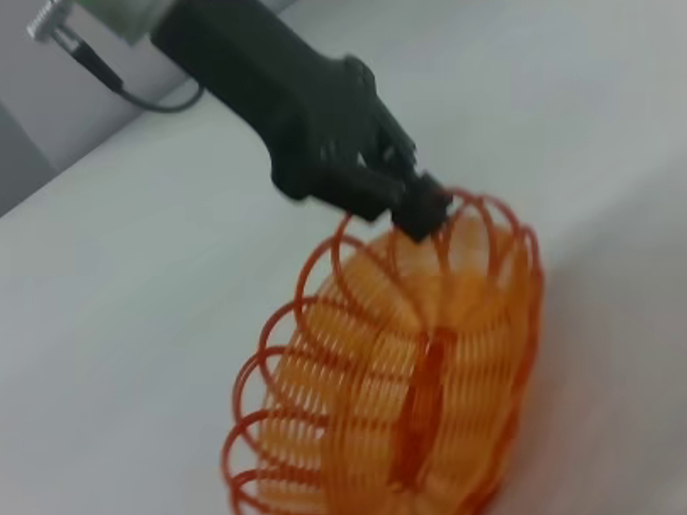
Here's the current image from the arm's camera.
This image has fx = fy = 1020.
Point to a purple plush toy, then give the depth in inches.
This image doesn't seem to have a purple plush toy in it.
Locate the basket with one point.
(404, 392)
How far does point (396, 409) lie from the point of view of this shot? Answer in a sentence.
Looking through the camera, point (396, 409) is about 19.7 inches away.
